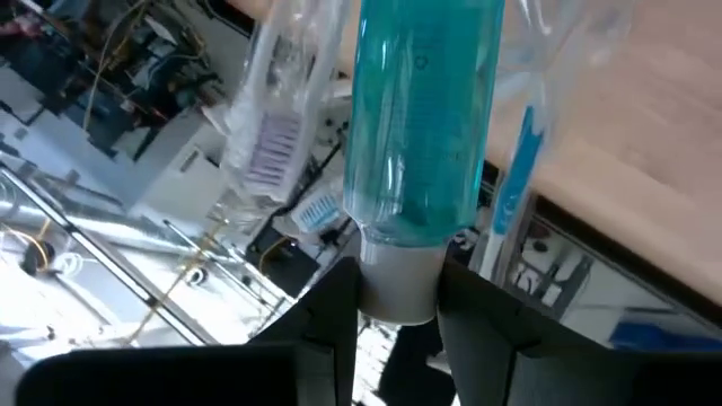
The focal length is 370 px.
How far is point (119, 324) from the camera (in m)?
3.535
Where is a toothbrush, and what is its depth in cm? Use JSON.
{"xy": [514, 185], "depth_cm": 14.9}
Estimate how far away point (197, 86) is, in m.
4.000
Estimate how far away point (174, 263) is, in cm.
409.5
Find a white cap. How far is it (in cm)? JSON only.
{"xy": [399, 268], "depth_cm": 8.8}
